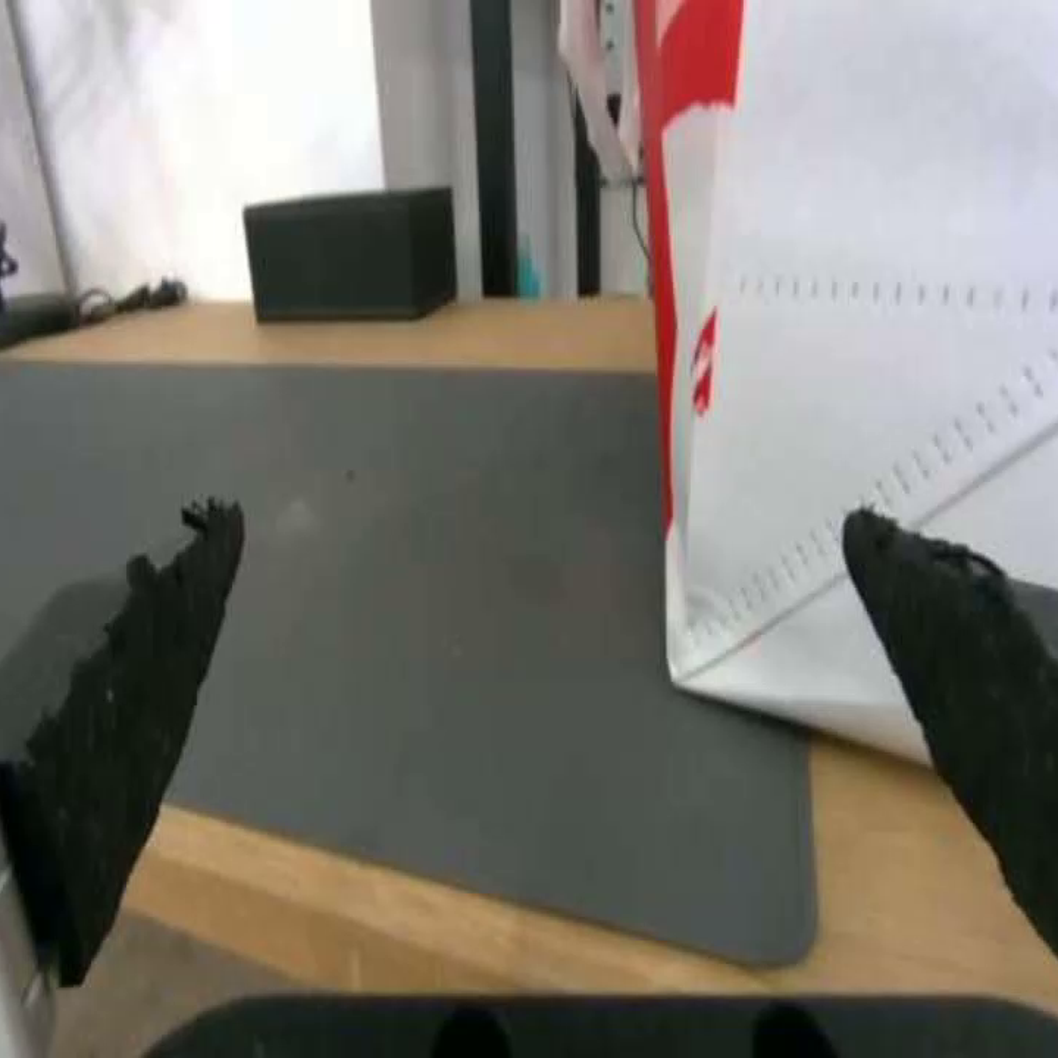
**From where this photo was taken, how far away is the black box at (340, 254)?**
0.755 m

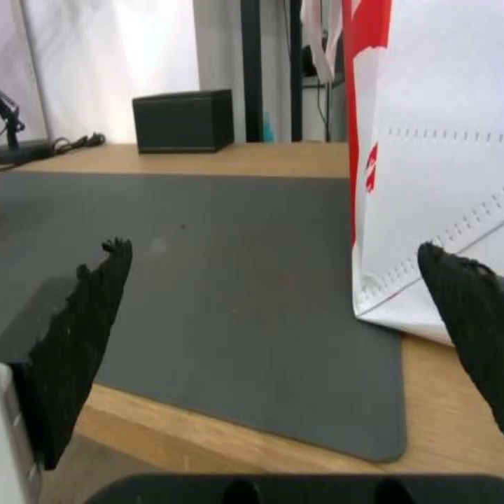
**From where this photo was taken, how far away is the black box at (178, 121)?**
0.755 m

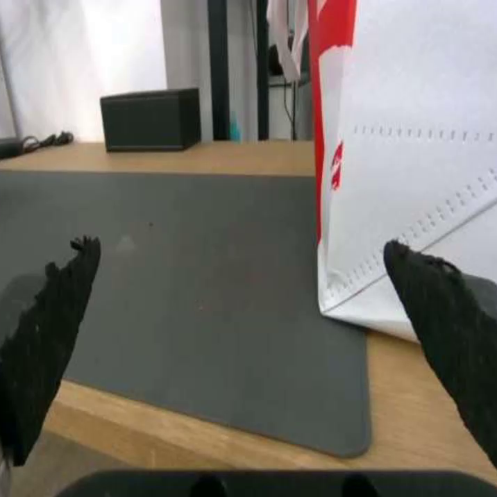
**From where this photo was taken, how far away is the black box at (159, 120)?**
0.743 m

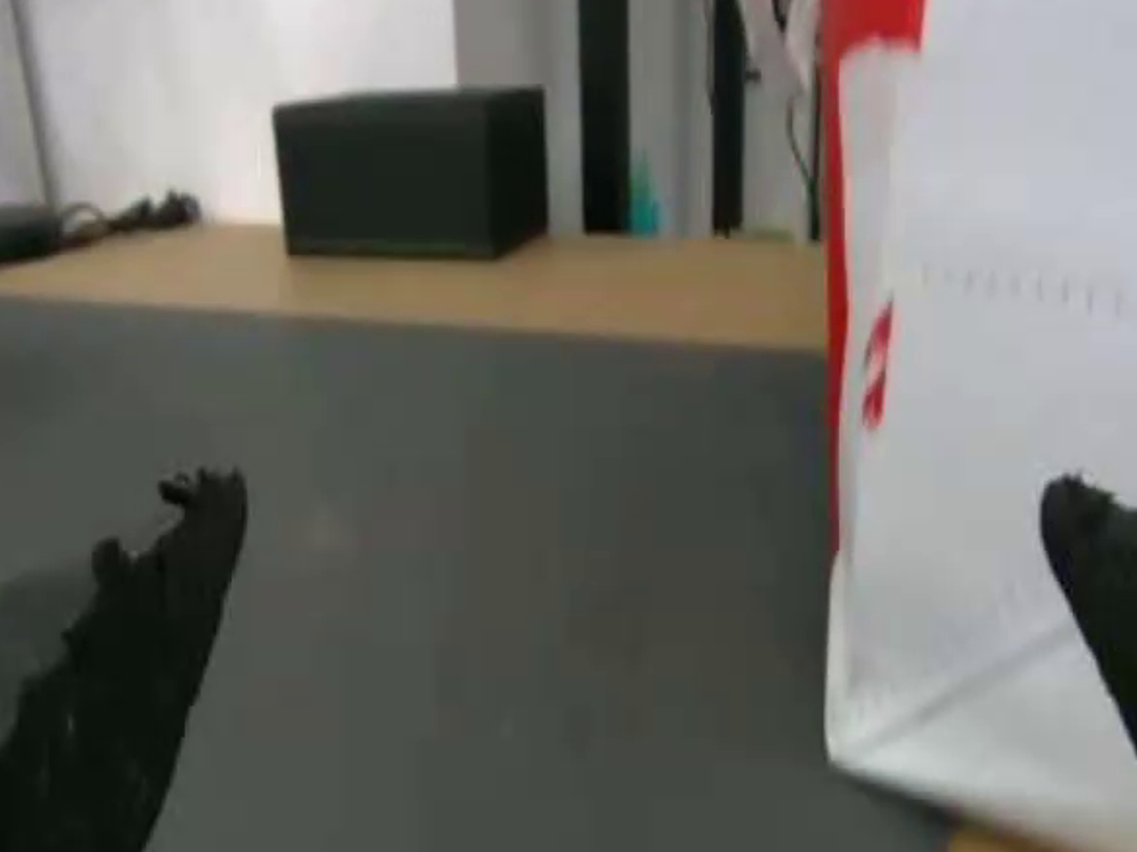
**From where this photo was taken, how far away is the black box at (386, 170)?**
0.773 m

